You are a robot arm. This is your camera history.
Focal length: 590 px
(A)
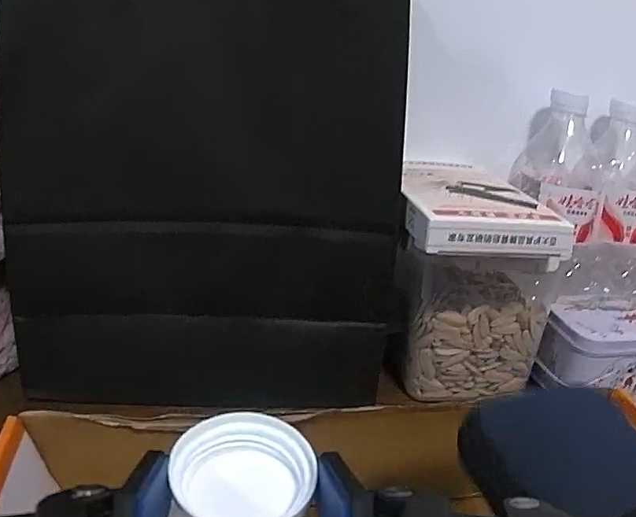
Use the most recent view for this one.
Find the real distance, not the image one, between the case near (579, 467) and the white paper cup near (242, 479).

10 centimetres

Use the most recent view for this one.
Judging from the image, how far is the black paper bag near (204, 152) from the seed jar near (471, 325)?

21 centimetres

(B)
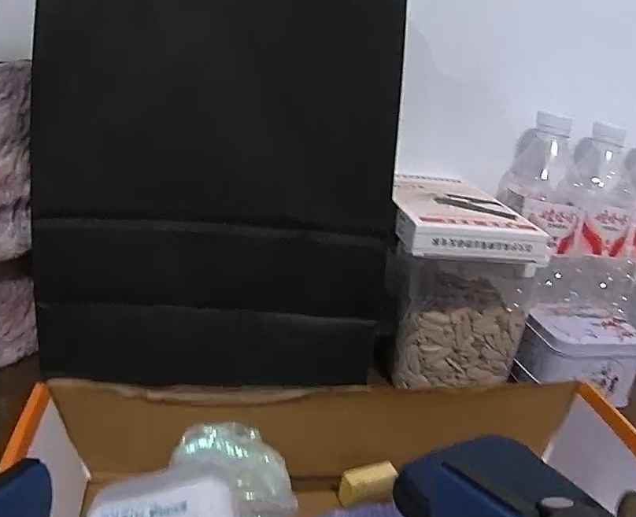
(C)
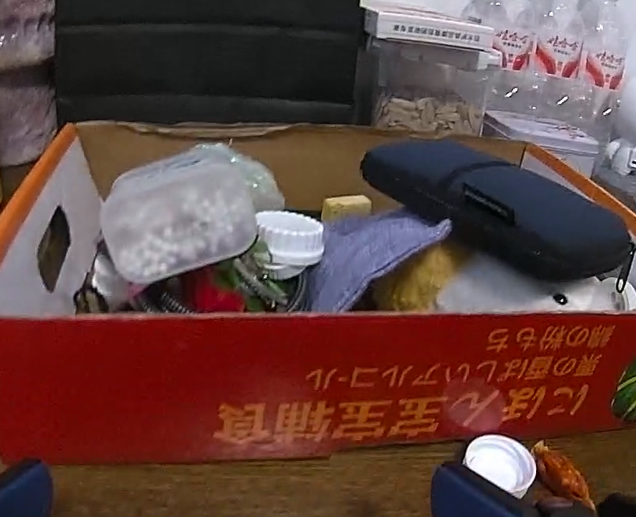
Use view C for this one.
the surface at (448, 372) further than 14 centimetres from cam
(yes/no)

Yes

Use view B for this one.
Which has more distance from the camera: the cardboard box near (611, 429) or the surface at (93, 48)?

The surface at (93, 48)

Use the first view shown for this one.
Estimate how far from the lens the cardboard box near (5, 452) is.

22 centimetres

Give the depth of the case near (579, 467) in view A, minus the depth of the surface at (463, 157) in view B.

-36 centimetres

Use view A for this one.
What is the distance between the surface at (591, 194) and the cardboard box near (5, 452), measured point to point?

45 centimetres

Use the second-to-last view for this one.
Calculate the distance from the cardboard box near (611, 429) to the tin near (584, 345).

13 centimetres

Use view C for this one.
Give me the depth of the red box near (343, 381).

19 centimetres

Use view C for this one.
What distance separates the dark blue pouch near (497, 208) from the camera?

23 centimetres

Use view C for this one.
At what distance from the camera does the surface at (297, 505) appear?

20 centimetres

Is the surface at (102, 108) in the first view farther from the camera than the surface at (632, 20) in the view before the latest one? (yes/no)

No

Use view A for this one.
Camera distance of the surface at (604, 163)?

46 centimetres

